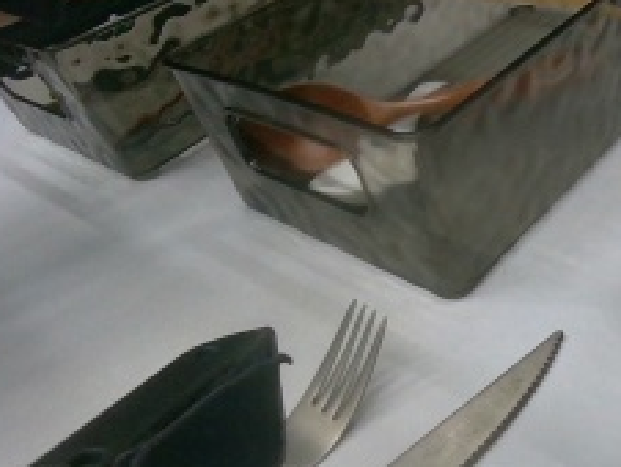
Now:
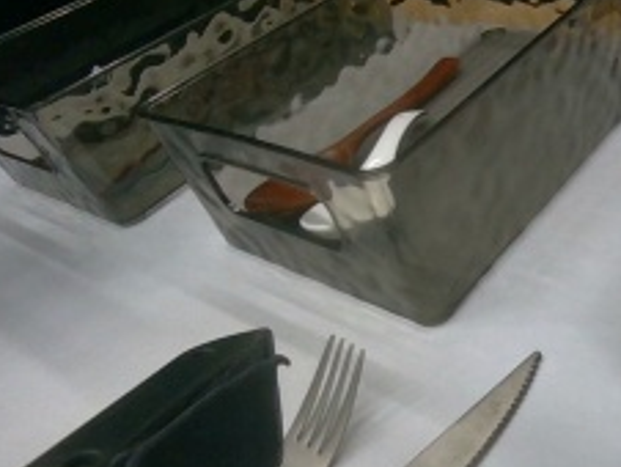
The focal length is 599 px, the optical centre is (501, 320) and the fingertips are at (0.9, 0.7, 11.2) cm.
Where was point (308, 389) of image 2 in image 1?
[325, 355]
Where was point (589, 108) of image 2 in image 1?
out of view
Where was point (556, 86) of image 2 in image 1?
[593, 64]
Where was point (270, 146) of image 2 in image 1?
[301, 103]
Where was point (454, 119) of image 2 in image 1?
[493, 88]
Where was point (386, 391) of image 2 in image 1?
[403, 361]
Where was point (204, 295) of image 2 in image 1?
[219, 255]
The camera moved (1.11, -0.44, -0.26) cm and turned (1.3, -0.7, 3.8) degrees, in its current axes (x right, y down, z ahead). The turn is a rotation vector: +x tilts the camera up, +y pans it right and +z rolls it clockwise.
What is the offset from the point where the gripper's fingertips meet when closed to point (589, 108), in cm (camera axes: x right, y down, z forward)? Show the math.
Match in image 1: out of view, so can't triangulate
Depth by eye ≈ 28.9 cm
Right of the camera = (x − centre x) × depth / focal length = (589 − 501) × 28.9 / 599 = 4.2 cm
Down from the camera = (y − centre y) × depth / focal length = (108 − 320) × 28.9 / 599 = -10.2 cm
From the fingertips = (right, down, depth) − fingertips = (4.2, -10.2, 28.9) − (0.9, 0.7, 11.2) = (3.3, -10.9, 17.7) cm
Would closing now pinch that exact spot? no
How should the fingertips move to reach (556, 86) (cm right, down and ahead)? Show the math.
Match in image 1: (593, 64)
Lens distortion: small
With the camera's turn undone = (593, 64) rotated by (-1.3, 0.7, -3.8) degrees = (583, 74)
Parallax in x = 583 − 556 = 27 px
Pixels from centre = 583 − 501 = 82 px
Depth = (focal length × move right − pixels from centre × move ahead) / parallax = (599 × 1.11 − 82 × (-0.26)) / 27 = (664.89 − (-21.32)) / 27 = 686.21 / 27 = 25.4 cm
Right of the camera = (x − centre x) × depth / focal length = (556 − 501) × 25.4 / 599 = 2.3 cm
Down from the camera = (y − centre y) × depth / focal length = (86 − 320) × 25.4 / 599 = -9.9 cm
From the fingertips = (right, down, depth) − fingertips = (2.3, -9.9, 25.4) − (0.9, 0.7, 11.2) = (1.4, -10.6, 14.2) cm
Would closing now pinch that exact spot? no
